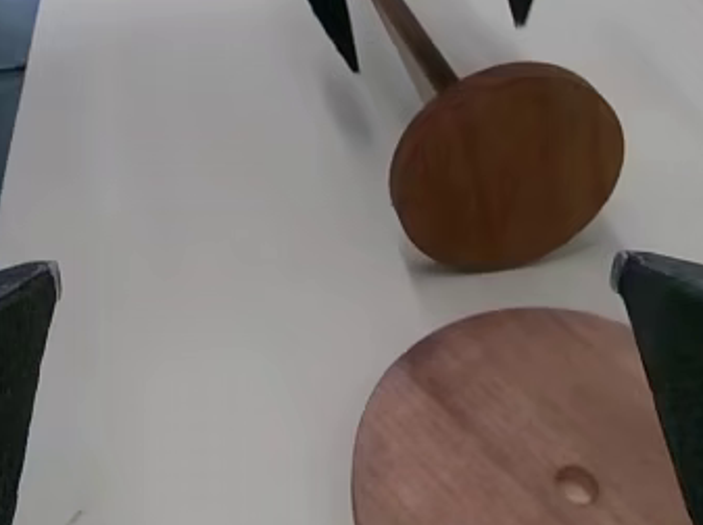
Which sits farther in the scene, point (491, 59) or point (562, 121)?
point (491, 59)

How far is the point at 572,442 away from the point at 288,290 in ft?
0.37

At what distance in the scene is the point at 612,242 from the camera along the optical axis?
34.4 cm

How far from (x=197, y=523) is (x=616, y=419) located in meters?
0.14

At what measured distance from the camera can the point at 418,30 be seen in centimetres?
38.7

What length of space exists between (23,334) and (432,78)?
0.965 feet

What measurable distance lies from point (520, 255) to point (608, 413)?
72 millimetres

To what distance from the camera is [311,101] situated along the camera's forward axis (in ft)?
1.29

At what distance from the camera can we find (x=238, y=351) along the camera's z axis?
298mm

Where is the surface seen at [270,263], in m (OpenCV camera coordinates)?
(-0.033, 0.000, 0.325)

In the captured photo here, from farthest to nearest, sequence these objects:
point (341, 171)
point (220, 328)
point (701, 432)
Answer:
point (341, 171)
point (220, 328)
point (701, 432)

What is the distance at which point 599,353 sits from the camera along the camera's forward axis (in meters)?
0.29

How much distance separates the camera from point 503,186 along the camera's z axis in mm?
302

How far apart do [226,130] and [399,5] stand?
0.11 meters

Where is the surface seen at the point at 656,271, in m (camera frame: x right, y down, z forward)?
(0.033, 0.001, 0.094)

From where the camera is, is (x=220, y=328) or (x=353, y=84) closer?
(x=220, y=328)

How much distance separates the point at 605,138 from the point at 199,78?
0.659 ft

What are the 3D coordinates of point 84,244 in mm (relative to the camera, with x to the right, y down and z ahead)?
(-109, -7, 327)

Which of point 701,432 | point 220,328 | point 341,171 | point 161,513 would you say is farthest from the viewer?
point 341,171

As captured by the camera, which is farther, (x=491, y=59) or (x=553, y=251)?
(x=491, y=59)

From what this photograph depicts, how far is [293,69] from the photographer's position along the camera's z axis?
0.41 meters

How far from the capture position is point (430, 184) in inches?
11.66

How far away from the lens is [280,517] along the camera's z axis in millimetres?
258
